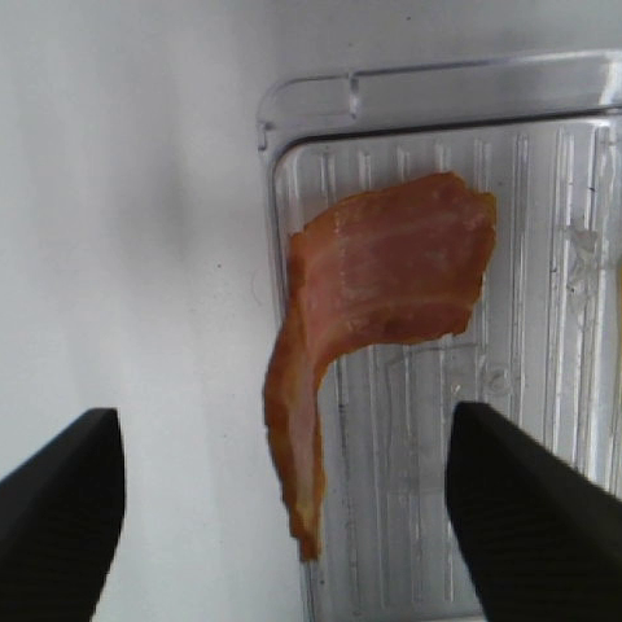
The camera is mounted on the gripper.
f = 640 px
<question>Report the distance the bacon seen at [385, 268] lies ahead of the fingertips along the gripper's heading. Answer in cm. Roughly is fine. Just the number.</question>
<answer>7</answer>
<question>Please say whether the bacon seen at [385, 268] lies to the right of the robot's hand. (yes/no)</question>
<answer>Yes</answer>
